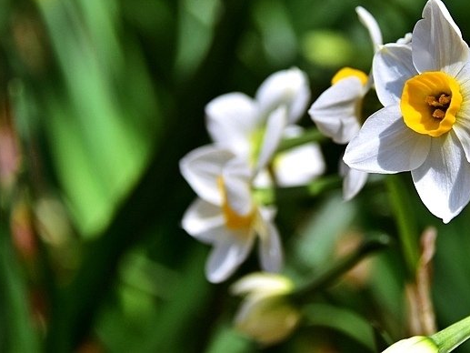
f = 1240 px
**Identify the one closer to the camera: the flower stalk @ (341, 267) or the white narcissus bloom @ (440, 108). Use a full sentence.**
For the flower stalk @ (341, 267) versus the white narcissus bloom @ (440, 108), closer to the camera is the white narcissus bloom.

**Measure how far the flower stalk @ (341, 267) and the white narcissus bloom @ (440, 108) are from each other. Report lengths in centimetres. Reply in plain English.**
Straight-line distance, the flower stalk @ (341, 267) to the white narcissus bloom @ (440, 108): 5.7 cm.

